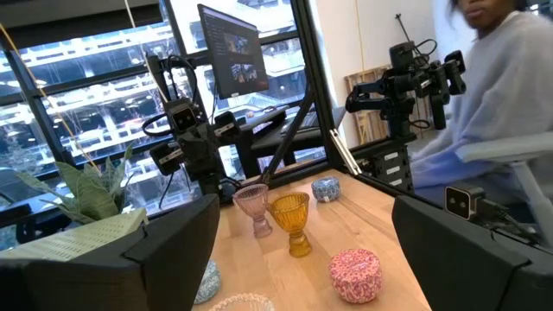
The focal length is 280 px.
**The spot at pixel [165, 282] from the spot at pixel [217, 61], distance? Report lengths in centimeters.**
About 115.5 cm

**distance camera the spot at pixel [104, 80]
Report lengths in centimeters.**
About 288.0 cm

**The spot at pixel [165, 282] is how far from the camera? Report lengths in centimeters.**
About 6.8 cm

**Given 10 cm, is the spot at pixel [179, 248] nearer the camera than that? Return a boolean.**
True

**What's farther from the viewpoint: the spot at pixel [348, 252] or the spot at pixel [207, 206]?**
The spot at pixel [348, 252]

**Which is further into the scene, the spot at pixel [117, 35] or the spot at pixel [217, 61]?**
The spot at pixel [117, 35]

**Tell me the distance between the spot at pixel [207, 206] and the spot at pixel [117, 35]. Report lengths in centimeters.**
About 344.0 cm

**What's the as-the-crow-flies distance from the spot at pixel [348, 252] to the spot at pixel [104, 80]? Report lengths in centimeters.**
About 329.2 cm

